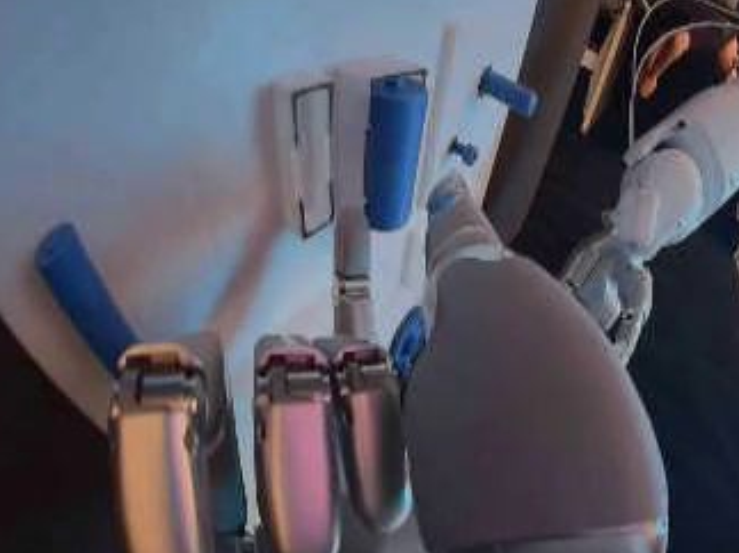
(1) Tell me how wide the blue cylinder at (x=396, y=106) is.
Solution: about 2.5 centimeters
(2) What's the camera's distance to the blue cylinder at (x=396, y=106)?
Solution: about 11.8 centimeters
